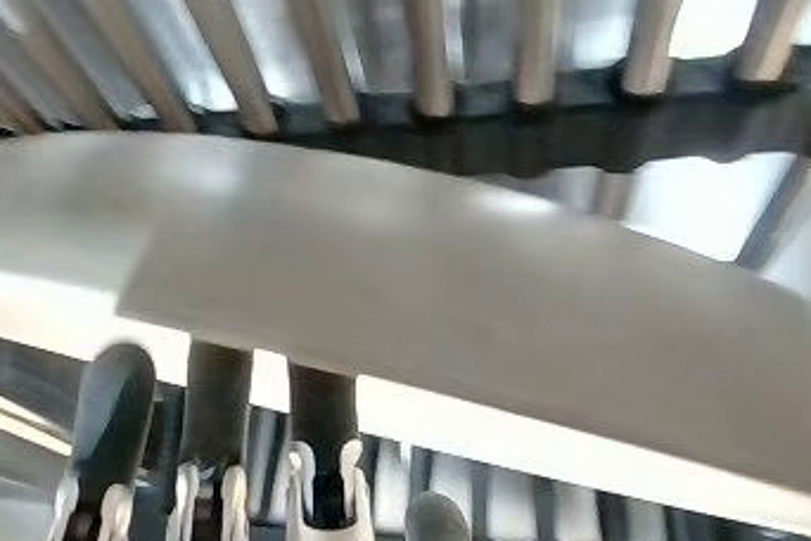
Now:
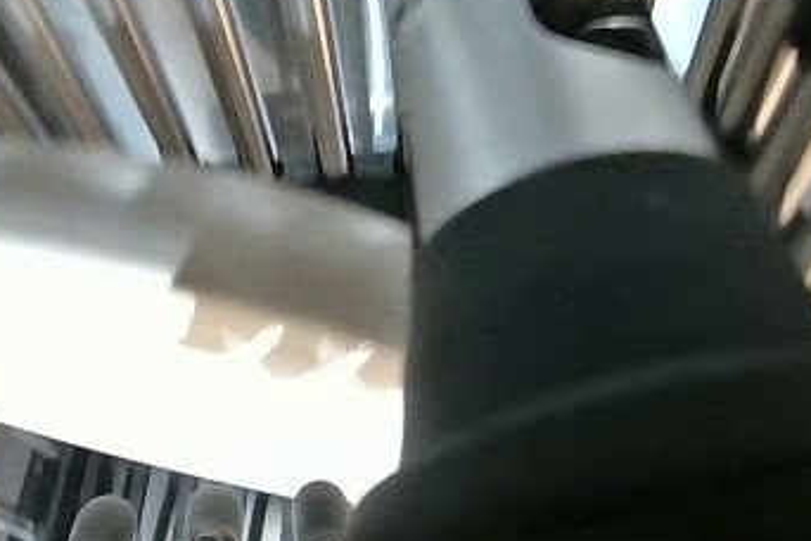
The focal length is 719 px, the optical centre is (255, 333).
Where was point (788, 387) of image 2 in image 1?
on the gripper
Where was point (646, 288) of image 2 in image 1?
out of view
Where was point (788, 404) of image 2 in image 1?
on the gripper
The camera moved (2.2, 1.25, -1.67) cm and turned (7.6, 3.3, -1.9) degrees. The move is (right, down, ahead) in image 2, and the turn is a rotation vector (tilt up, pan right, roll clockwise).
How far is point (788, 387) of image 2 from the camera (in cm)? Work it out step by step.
Same point in image 1: it moves with the camera, so can't triangulate
Depth by eye ≈ 4.4 cm
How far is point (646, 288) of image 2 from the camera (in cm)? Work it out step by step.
Same point in image 1: out of view, so can't triangulate
Depth by eye ≈ 5.0 cm
